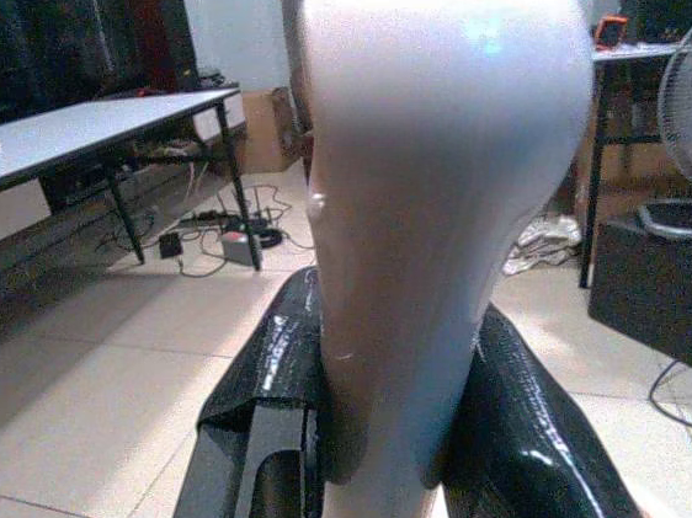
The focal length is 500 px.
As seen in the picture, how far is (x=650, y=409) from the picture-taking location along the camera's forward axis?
1058mm

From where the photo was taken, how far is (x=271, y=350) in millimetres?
67

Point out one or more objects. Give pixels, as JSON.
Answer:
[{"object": "pale broom handle", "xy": [430, 206]}]

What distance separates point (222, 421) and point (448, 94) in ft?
0.16

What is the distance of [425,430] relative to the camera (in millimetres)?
66

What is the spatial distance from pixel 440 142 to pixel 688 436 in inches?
47.22

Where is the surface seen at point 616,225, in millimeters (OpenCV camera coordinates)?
(645, -79, 1206)

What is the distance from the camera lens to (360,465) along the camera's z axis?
0.07 metres

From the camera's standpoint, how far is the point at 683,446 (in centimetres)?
97.5

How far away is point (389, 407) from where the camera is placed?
62 millimetres

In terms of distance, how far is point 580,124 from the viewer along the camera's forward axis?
6.4 cm

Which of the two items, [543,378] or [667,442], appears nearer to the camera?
[543,378]

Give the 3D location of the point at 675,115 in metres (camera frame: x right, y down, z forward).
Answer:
(0.656, -0.287, 1.006)

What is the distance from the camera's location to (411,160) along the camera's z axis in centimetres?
5.8

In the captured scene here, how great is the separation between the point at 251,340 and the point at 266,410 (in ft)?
0.05

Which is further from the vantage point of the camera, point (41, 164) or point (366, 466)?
point (41, 164)

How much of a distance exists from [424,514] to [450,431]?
2.9 centimetres
